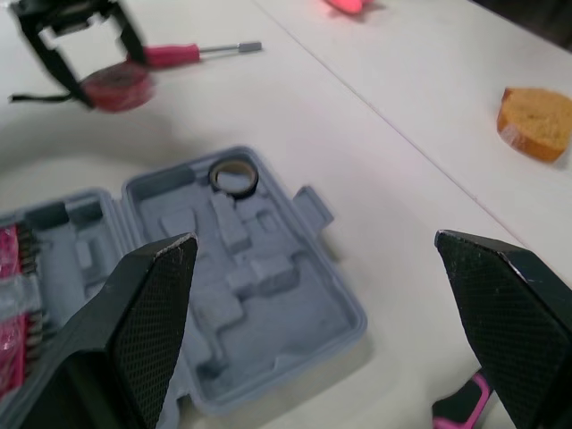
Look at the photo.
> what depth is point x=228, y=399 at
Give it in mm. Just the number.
201
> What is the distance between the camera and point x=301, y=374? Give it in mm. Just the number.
225
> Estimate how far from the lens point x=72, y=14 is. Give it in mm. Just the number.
273
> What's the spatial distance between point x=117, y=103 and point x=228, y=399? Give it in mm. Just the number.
256
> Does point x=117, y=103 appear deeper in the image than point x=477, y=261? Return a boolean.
true
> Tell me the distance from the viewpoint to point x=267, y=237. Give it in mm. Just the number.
282
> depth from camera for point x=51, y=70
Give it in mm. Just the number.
281
